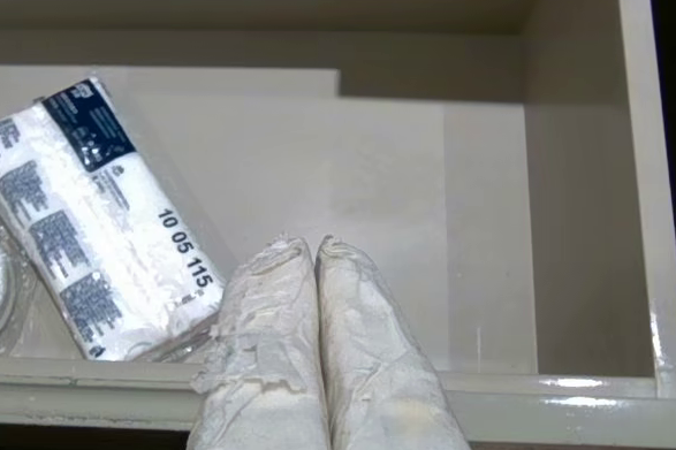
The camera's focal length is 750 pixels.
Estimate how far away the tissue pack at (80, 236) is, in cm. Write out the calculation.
Real size ~ 9.5 cm
Edge pixels: (36, 264), (161, 186)
Size in the image = sqrt((161 - 36)**2 + (264 - 186)**2) = 147 px
Distance = focal length * real size / size in the image = 750 * 9.5 / 147 = 48.5 cm
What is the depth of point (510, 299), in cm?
50.0
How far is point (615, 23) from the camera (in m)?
0.386
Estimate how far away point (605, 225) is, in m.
0.398
